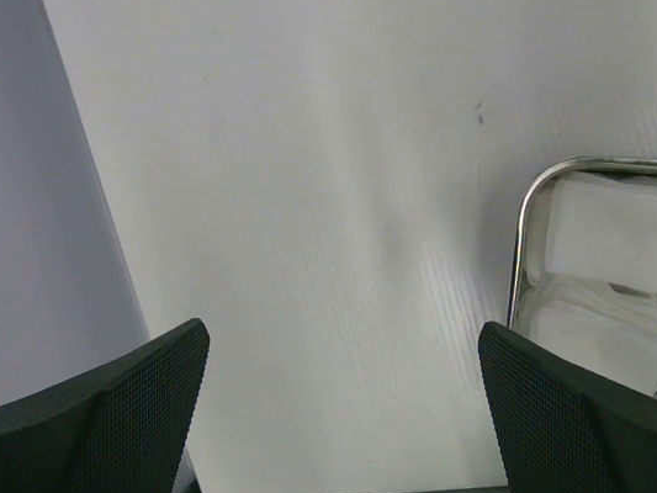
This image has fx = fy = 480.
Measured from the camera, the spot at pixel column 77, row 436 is 7.8 cm away.
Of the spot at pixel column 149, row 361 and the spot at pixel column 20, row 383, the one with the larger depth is the spot at pixel column 20, row 383.
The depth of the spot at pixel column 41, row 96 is 39.9 cm.
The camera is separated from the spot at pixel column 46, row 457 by 7.0 cm.
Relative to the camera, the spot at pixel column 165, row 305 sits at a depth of 38.3 cm.
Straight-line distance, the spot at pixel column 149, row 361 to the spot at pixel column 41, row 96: 37.9 cm.
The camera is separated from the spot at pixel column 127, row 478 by 9.6 cm.
